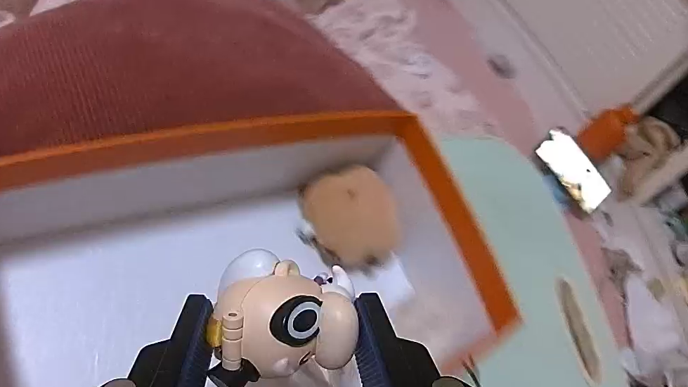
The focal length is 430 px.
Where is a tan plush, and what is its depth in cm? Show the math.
Position in the image: (351, 216)
Opposite edges: (336, 171), (368, 266)
Size in the image = √((368 - 336)² + (266 - 171)²) = 100 px
Actual size ≈ 5.4 cm
Depth = focal length · actual size / size in the image = 430 · 5.4 / 100 = 23.2 cm
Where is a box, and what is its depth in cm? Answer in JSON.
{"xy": [58, 261], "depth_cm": 18.4}
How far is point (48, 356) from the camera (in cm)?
16.3
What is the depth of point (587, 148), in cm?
65.1
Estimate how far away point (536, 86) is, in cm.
79.5
